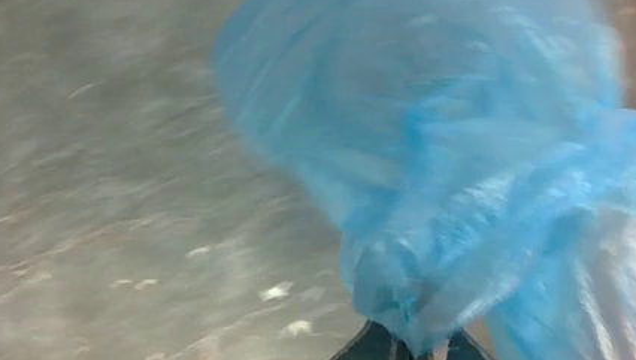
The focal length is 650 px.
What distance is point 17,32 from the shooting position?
0.823 feet

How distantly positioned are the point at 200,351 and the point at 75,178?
0.093 metres

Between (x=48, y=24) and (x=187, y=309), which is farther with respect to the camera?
(x=187, y=309)

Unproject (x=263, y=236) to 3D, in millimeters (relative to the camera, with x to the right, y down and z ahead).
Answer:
(-24, 27, 315)

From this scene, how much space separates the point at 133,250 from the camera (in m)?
0.277

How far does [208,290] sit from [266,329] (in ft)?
0.124

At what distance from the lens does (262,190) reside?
31.3cm

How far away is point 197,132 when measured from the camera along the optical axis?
293mm

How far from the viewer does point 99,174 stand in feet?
0.882

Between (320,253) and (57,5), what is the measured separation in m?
0.160

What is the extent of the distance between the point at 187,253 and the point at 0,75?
0.320 feet

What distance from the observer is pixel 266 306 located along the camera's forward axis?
0.316 meters

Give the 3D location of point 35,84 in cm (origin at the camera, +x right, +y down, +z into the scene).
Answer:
(-10.1, -3.4, 25.5)

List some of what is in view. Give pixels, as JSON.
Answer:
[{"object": "film", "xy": [496, 223]}]

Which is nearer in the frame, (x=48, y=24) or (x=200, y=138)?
(x=48, y=24)

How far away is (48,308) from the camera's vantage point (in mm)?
259

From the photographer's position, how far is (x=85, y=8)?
26.4cm

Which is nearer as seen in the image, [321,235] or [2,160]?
[2,160]
